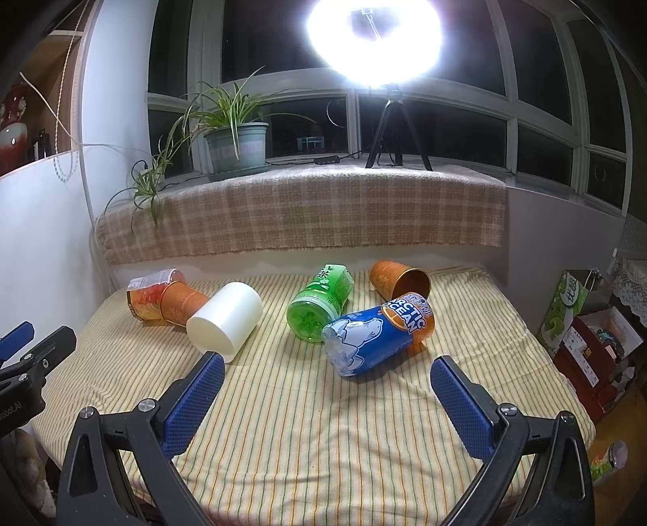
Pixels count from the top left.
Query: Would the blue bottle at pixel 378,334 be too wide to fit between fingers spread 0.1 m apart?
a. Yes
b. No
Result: b.
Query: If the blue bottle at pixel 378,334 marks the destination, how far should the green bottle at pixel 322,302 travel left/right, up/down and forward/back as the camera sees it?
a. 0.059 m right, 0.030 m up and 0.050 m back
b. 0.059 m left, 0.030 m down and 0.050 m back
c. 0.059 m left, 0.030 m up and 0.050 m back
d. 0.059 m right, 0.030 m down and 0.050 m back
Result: d.
